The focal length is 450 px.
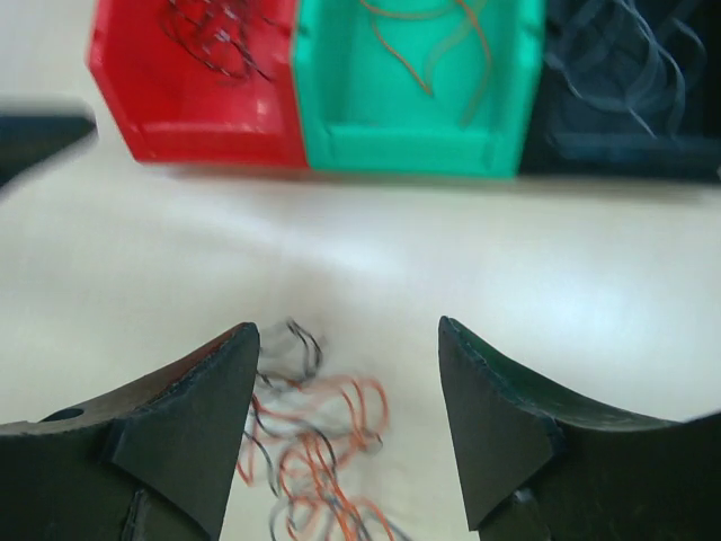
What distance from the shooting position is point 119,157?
323mm

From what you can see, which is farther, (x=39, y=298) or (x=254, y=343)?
(x=39, y=298)

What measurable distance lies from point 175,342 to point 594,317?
0.885 feet

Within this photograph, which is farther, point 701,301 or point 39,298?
point 39,298

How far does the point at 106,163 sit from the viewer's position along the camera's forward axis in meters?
0.324

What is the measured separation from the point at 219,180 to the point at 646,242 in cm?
27.7

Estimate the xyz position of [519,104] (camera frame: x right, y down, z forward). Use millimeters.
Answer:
(78, -84, 220)

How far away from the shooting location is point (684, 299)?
258 mm

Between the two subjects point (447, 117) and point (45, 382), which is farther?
point (45, 382)

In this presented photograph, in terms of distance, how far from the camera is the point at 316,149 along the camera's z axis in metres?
0.259

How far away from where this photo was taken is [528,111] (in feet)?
0.728

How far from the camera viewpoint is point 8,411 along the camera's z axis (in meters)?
0.317

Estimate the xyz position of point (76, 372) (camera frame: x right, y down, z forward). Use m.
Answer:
(-0.203, 0.070, 0.312)

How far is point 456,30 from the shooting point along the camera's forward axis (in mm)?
290

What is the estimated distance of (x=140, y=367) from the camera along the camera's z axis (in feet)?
1.000

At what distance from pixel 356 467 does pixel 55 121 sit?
23.9cm

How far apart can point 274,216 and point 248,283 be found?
1.89 inches
